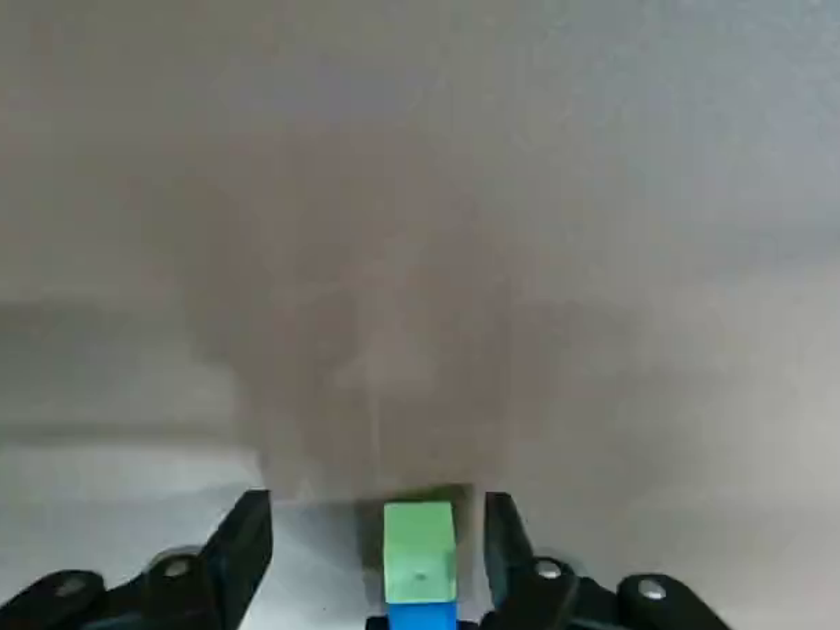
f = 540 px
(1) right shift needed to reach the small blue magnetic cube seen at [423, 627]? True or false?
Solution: true
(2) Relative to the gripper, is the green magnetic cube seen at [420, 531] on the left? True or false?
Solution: false
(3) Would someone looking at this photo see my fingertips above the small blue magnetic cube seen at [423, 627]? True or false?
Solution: true
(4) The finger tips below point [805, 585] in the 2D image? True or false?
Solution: false
